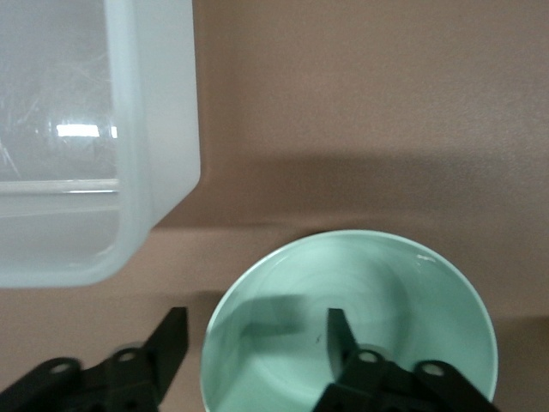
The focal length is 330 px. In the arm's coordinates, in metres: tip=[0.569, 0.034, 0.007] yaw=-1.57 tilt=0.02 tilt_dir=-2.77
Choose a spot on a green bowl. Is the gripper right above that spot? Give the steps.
Green bowl: at (407, 300)
Going straight down, the gripper lands at: (257, 325)
Error right in the image ≈ 0.078 m
Error up in the image ≈ 0.012 m
Image right, in the arm's axes = (cos(yaw), sin(yaw)) = (cos(-1.57), sin(-1.57)) = (0.001, -1.000)
Image up, in the arm's axes = (-sin(yaw), cos(yaw)) = (1.000, 0.001)
Move = error right · image right + error up · image up = 0.078 · (0.001, -1.000) + 0.012 · (1.000, 0.001) = (0.012, -0.078) m
Target = tip + move = (0.569, 0.034) + (0.012, -0.078) = (0.581, -0.044) m
Distance to move = √(0.012² + (-0.078)²) = 0.079 m
Lined up (within 0.02 m)? 0.079 ≥ 0.02, so no
